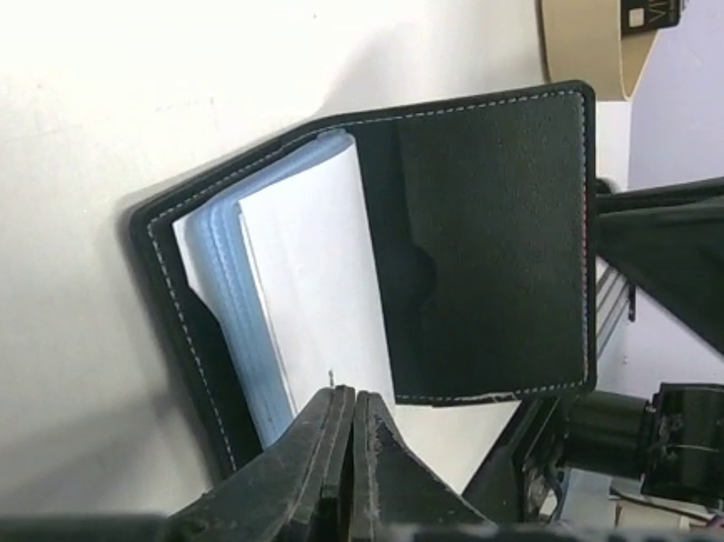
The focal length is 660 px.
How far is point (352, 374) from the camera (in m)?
0.202
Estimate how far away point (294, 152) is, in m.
0.181
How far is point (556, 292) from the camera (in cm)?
20.8
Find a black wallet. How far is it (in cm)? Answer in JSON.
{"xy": [477, 185], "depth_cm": 19.6}
